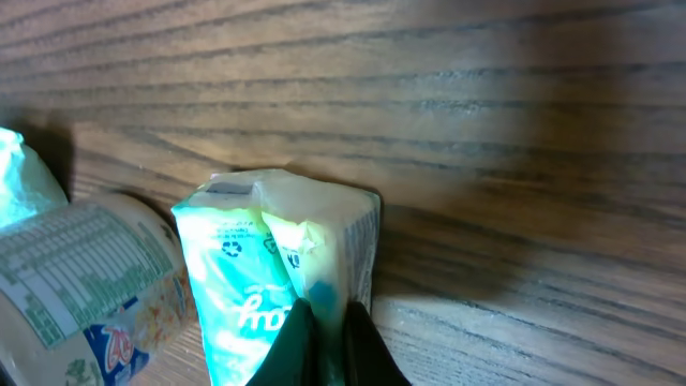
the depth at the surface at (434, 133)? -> 80mm
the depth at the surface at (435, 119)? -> 79mm
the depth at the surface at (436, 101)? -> 77mm
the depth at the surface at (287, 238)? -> 81mm
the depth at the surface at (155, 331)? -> 118mm
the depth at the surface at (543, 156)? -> 72mm
